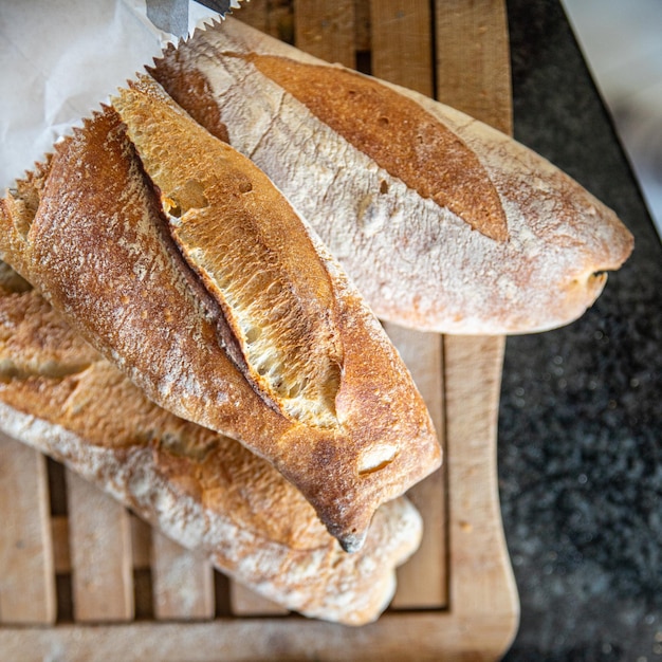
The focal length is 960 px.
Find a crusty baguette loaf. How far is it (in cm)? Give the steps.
Location: (404, 187)
Opposite edges: (167, 52), (594, 297)
Apparent size = sqrt((594 - 167)**2 + (297 - 52)**2) = 492 px
True size ~ 22.0 cm
Depth = focal length * true size / apparent size = 960 * 22.0 / 492 = 42.9 cm
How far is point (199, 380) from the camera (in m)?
0.399
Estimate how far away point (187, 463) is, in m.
0.460
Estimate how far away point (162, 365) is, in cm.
40.2
